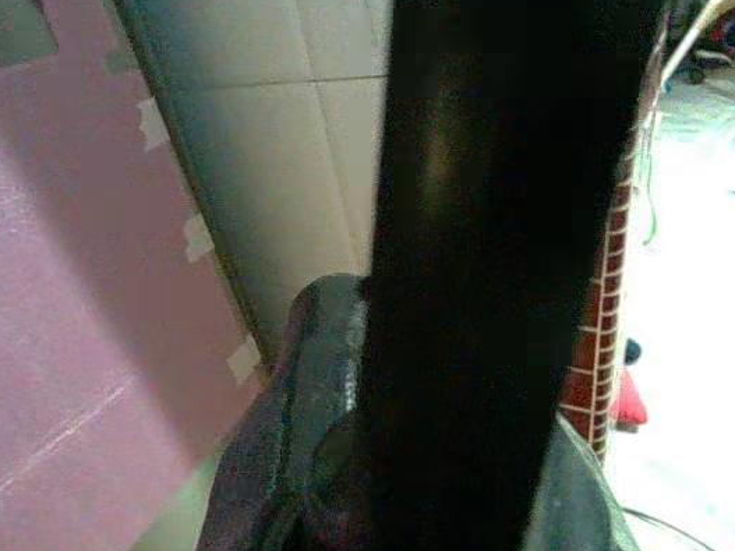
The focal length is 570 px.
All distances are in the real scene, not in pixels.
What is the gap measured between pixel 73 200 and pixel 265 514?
0.41m

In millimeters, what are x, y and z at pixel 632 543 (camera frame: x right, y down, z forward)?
(31, 31, 65)

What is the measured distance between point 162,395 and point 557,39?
501mm

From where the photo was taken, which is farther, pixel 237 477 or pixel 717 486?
pixel 717 486

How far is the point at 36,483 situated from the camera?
0.39m

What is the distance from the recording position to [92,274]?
16.78 inches

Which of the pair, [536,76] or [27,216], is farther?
[27,216]

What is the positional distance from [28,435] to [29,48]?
0.27 metres

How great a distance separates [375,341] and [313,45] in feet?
1.59

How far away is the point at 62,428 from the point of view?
407 millimetres

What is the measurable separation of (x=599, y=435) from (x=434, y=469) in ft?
1.88

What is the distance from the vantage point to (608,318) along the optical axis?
0.49m

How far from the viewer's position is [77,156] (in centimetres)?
41.4

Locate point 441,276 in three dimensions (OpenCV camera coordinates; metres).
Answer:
(0.007, 0.000, 0.052)

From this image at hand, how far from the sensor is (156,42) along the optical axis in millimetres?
581

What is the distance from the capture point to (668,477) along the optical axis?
91.9 centimetres

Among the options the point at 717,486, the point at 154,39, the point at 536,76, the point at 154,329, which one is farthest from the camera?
the point at 717,486

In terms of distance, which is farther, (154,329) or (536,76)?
(154,329)

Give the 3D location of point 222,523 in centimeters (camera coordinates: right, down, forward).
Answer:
(-1.6, 2.7, 5.9)

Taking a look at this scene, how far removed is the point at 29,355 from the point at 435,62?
1.371 feet

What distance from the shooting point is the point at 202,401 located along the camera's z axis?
53.7 centimetres

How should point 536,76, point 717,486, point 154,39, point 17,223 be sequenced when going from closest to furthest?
point 536,76 → point 17,223 → point 154,39 → point 717,486

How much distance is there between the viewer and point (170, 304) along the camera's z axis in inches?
19.59
